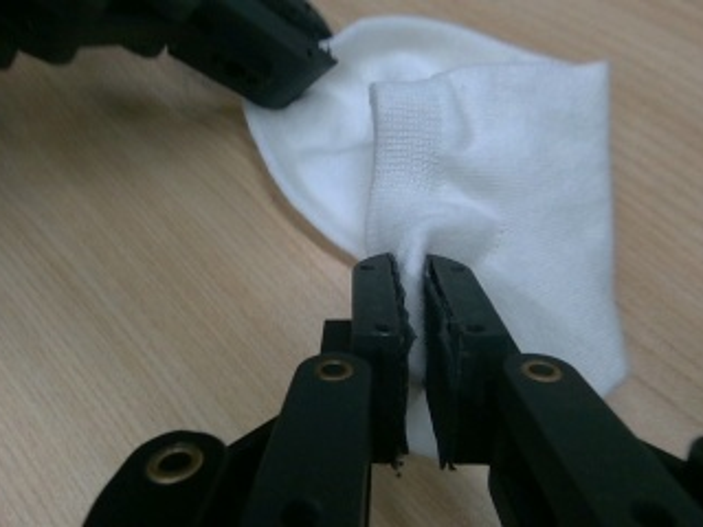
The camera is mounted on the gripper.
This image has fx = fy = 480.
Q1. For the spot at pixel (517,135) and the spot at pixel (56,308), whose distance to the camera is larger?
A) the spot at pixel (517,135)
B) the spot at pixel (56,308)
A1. B

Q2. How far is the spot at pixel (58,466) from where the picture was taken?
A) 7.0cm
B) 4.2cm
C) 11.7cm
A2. C

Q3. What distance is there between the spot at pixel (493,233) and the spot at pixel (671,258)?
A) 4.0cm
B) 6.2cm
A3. B

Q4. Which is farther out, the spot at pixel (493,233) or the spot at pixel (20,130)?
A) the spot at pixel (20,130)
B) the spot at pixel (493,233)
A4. A

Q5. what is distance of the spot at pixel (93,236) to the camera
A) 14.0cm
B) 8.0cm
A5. A

